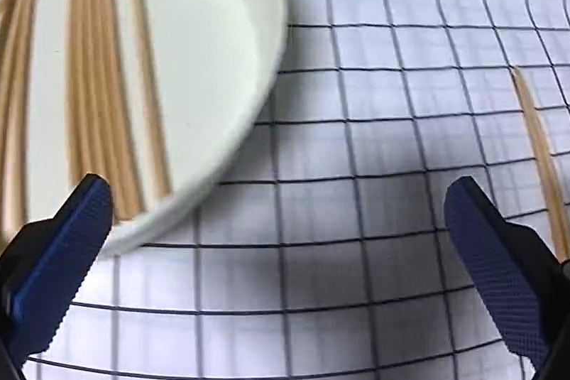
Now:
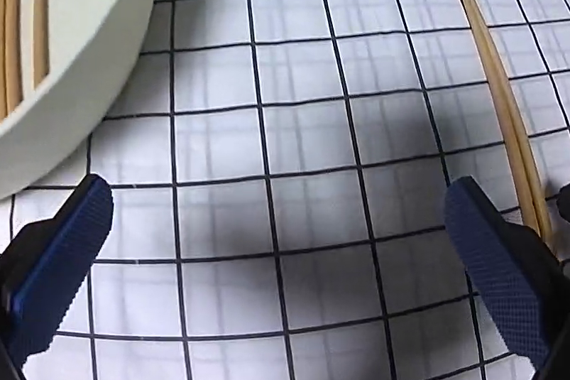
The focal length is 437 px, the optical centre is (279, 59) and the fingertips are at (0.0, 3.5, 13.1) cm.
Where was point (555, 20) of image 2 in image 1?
out of view
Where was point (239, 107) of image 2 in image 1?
[334, 178]
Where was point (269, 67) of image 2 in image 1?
[359, 142]
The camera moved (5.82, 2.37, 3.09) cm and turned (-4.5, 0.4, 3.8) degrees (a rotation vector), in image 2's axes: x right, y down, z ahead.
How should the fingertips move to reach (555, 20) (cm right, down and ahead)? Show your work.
Same point in image 1: out of view, so can't triangulate
Depth by eye ≈ 26.7 cm
Right of the camera ≈ 19.8 cm
Down from the camera ≈ -2.8 cm
From the fingertips = (right, down, depth) − fingertips = (19.8, -2.8, 26.7) − (0.0, 3.5, 13.1) = (19.8, -6.3, 13.6) cm
Would the fingertips close on that exact spot? no
